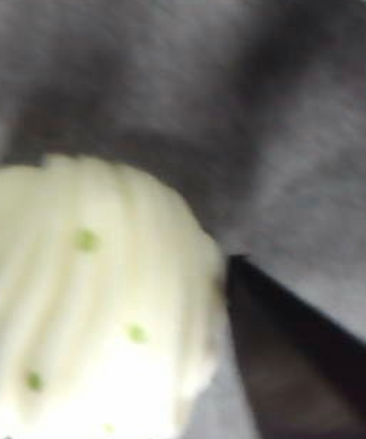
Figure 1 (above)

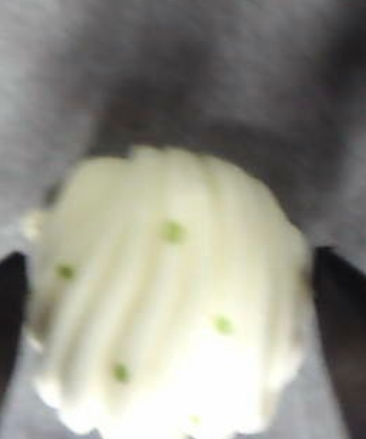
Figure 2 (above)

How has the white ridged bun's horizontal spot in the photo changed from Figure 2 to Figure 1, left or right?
Left

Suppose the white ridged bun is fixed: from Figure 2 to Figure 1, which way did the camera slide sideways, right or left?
Right

